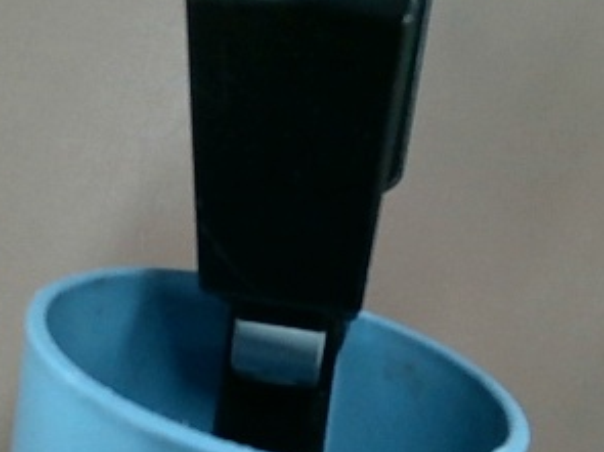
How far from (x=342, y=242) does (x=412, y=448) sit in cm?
5.0

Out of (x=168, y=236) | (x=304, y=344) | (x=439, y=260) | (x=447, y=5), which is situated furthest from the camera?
(x=447, y=5)

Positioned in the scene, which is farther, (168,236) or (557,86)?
(557,86)

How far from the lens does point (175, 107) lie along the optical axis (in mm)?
614

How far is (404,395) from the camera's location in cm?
15.0

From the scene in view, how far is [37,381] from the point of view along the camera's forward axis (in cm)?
9.6

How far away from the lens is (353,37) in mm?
109

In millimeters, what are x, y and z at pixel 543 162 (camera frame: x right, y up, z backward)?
(201, 51, -680)

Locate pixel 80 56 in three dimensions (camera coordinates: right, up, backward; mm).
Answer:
(-167, 127, -607)

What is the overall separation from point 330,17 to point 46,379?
5.9 cm

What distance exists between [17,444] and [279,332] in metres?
0.050

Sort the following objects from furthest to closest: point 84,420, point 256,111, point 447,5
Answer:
point 447,5
point 256,111
point 84,420

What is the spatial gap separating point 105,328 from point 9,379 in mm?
437

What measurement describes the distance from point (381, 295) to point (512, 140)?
18.0 cm

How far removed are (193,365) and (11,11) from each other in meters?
0.524

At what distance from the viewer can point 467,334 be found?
2.047 ft

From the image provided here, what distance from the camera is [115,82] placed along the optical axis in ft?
1.994

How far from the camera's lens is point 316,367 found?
14.0 centimetres

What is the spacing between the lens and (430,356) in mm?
145

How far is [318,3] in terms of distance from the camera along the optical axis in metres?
0.107

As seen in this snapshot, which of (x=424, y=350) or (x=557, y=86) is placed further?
(x=557, y=86)

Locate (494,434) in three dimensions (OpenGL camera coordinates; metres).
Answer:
(0.031, -0.034, -0.127)

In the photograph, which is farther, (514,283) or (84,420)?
(514,283)
